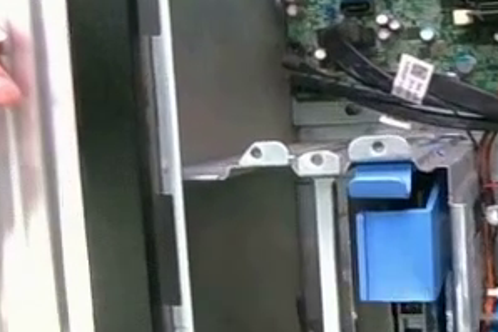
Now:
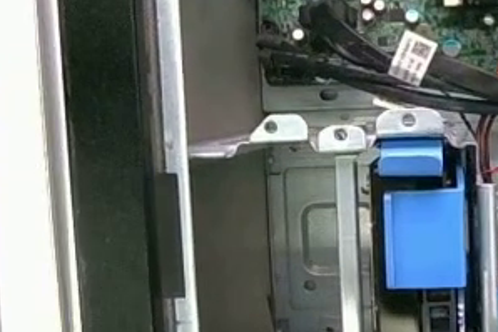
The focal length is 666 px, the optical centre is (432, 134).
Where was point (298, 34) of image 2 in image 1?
[320, 53]
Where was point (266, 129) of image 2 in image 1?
[252, 154]
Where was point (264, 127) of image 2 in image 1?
[251, 153]
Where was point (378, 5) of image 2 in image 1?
[394, 25]
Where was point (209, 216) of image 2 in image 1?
[227, 227]
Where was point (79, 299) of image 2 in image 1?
[90, 305]
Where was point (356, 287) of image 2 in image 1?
[336, 299]
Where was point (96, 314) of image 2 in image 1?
[104, 318]
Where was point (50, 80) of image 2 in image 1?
hidden
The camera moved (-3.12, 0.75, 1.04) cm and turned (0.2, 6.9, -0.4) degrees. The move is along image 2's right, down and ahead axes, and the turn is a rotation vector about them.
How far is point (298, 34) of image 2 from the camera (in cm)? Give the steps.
Match in image 1: (320, 53)
Lens distortion: small
With the camera's turn undone = (320, 53) rotated by (-0.2, -6.9, 0.4) degrees = (236, 52)
Parallax in x = 236 - 298 = -62 px
Pixels from centre = 236 - 432 = -196 px
Depth = (focal length * move right - pixels from centre * move ahead) / parallax = (666 * (-3.12) - (-196) * 1.04) / (-62) = (-2077.92 - (-203.84)) / (-62) = -1874.08 / (-62) = 30.2 cm
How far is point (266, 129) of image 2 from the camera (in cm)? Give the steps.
Match in image 1: (252, 154)
Lens distortion: small
With the camera's turn undone = (252, 154) rotated by (-0.2, -6.9, 0.4) degrees = (162, 156)
Parallax in x = 162 - 266 = -104 px
Pixels from centre = 162 - 432 = -270 px
Depth = (focal length * move right - pixels from centre * move ahead) / parallax = (666 * (-3.12) - (-270) * 1.04) / (-104) = (-2077.92 - (-280.8)) / (-104) = -1797.12 / (-104) = 17.3 cm
